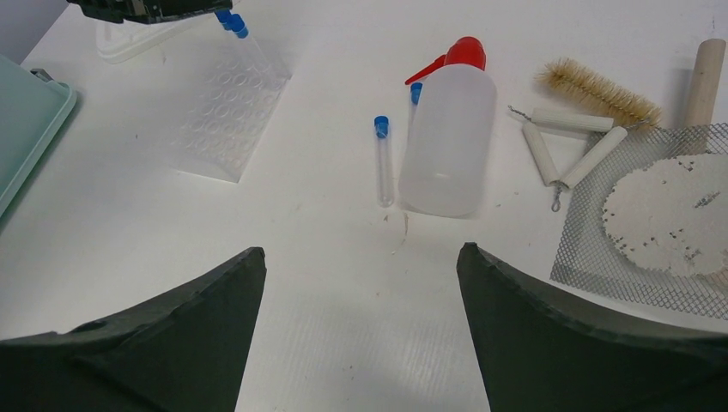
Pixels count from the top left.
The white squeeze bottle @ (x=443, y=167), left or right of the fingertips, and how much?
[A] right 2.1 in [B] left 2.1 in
[A]
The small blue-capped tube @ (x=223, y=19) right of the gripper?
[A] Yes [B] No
[B]
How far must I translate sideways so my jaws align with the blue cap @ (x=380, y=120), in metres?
right 0.015 m
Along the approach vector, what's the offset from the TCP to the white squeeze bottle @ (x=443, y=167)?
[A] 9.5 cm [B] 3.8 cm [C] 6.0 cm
[A]
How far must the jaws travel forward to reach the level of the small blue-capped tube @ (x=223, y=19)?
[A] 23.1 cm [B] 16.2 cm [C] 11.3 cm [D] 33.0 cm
[A]
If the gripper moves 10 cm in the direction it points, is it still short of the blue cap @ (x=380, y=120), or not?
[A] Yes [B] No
[A]
